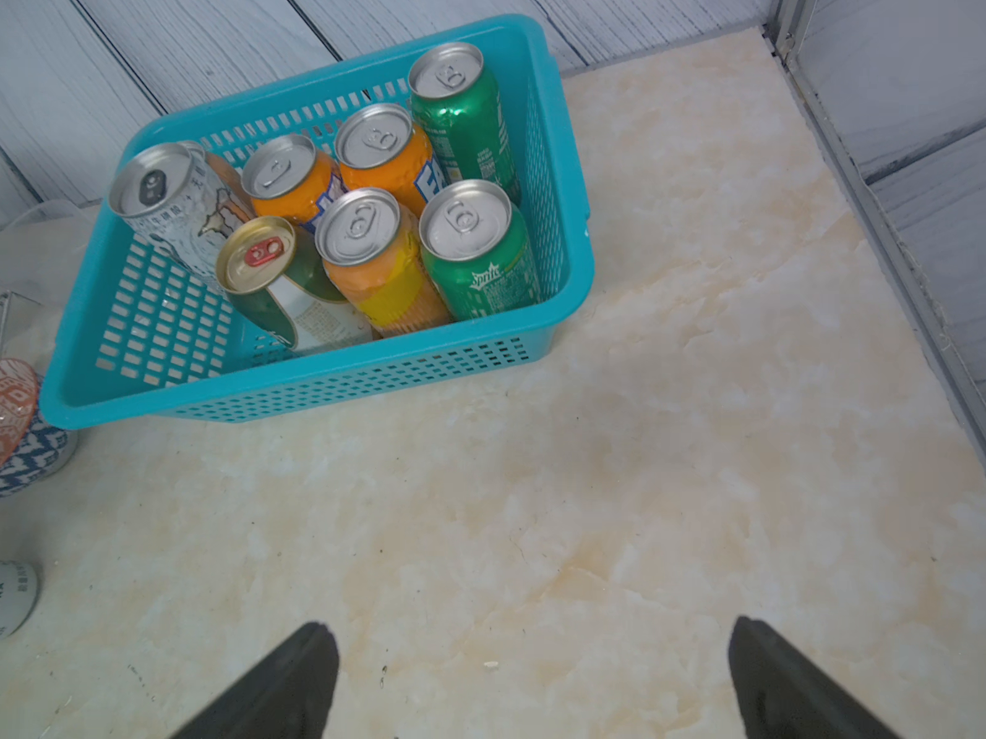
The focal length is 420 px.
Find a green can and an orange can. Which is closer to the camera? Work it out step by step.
Green can: at (478, 256), depth ≈ 22.2 cm
Orange can: at (383, 145), depth ≈ 26.4 cm
Compare the depths: 22.2 < 26.4
Closer: green can
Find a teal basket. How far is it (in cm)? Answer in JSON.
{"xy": [156, 348], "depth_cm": 31.0}
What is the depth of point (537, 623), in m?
0.26
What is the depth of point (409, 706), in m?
0.26
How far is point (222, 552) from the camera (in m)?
0.31
